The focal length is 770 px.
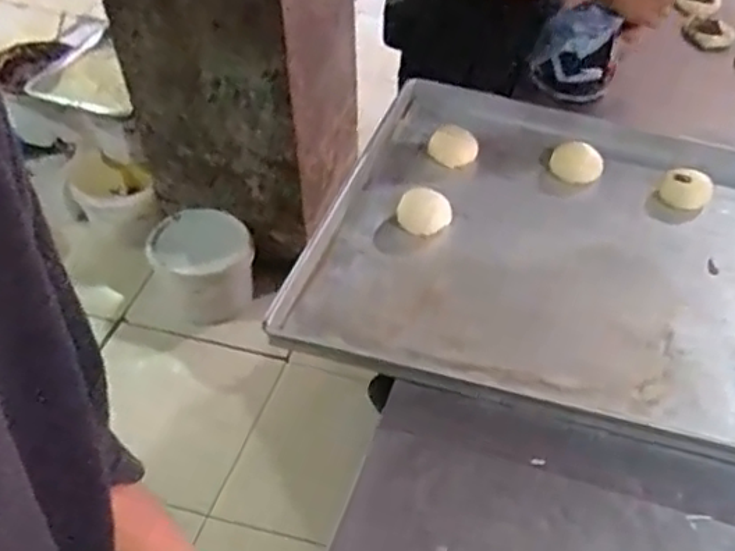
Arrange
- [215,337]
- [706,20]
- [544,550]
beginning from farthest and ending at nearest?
[215,337]
[706,20]
[544,550]

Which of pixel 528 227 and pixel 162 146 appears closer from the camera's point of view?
pixel 528 227

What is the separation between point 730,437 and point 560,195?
0.371 m

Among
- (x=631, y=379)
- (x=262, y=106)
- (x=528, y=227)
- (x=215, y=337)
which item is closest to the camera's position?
(x=631, y=379)

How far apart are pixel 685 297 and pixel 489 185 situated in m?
0.268

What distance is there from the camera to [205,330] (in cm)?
191.0

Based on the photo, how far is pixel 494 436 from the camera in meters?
0.652

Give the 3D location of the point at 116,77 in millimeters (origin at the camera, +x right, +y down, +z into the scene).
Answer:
(-546, -437, 1874)

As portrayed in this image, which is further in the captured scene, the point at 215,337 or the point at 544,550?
the point at 215,337

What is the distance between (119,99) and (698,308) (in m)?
1.507

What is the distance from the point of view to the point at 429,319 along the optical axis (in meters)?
0.763

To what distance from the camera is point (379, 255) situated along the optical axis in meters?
0.829

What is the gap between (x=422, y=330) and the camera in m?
0.756

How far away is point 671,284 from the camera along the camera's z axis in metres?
0.792

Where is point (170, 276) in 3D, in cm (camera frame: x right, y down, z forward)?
(-45.7, 0.7, 194.7)

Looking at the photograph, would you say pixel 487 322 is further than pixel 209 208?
No

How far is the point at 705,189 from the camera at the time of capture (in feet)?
2.804

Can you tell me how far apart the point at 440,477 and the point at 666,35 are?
2.790ft

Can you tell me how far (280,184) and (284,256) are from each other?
207 millimetres

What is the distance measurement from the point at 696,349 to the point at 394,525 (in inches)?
13.86

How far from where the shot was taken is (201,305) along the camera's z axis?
6.374 feet

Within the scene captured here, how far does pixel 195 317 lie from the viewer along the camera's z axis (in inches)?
76.25

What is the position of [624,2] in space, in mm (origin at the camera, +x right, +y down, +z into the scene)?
(314, -332, 926)
